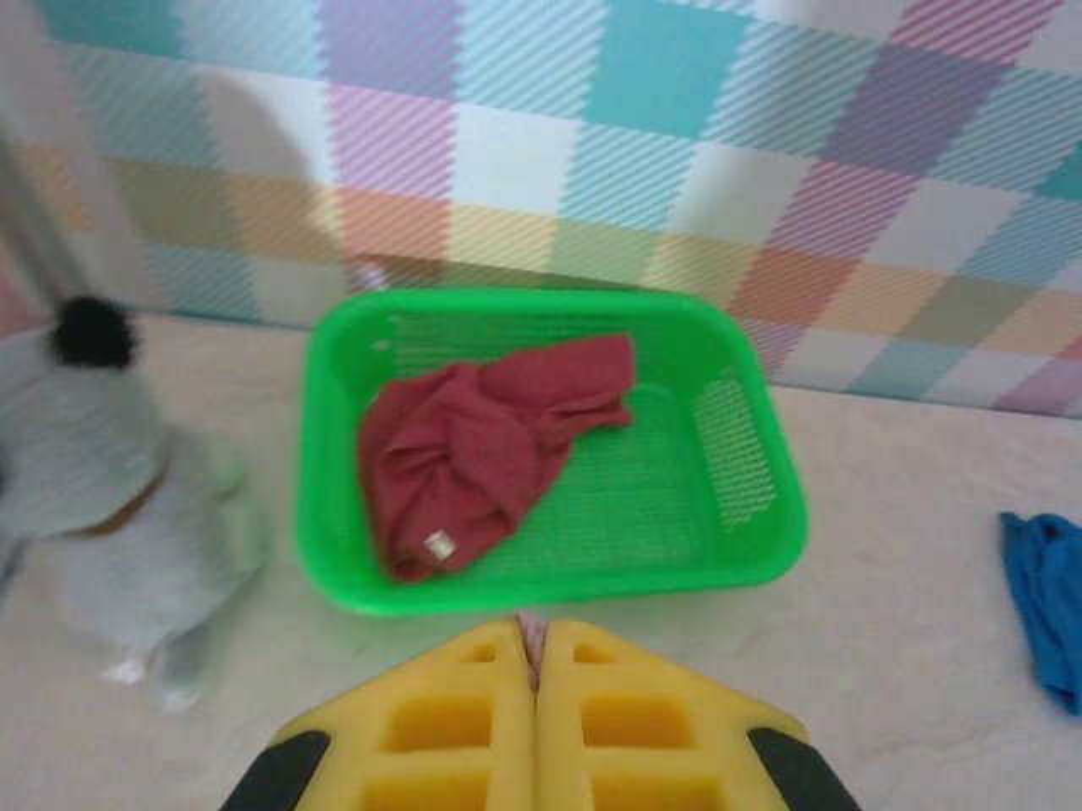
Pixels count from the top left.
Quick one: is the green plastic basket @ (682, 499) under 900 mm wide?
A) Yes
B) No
A
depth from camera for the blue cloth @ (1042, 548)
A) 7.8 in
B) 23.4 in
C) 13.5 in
B
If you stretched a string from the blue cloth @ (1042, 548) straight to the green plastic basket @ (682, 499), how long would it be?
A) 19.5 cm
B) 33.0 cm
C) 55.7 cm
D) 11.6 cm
B
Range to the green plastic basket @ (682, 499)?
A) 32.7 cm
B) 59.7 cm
B
